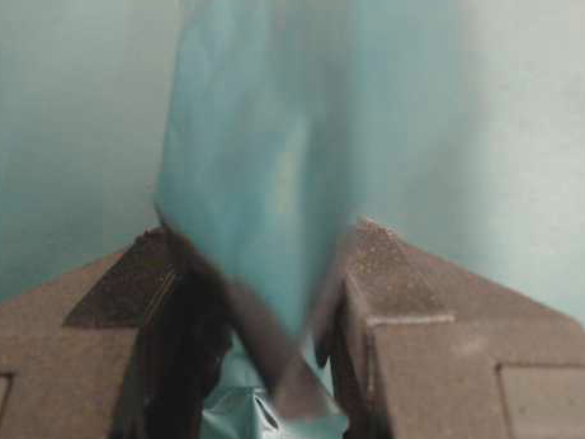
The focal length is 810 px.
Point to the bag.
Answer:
(293, 130)

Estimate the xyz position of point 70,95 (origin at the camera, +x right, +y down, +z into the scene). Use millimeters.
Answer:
(-51, -28, 184)

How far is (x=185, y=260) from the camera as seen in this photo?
0.13 metres

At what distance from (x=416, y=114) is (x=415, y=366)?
0.11 meters

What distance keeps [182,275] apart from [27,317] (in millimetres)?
27

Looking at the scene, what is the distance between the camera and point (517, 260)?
171 mm

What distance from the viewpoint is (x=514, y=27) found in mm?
200

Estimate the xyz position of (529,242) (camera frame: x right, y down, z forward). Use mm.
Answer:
(51, 5, 173)

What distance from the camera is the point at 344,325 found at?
113 millimetres

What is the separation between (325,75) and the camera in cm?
19.5

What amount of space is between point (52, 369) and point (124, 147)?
0.319 feet

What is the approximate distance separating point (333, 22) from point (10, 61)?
0.08 meters

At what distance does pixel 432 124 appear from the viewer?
0.19m

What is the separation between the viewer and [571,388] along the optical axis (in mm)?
85

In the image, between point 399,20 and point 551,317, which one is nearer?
point 551,317

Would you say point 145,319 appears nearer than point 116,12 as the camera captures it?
Yes

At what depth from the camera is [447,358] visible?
90 millimetres
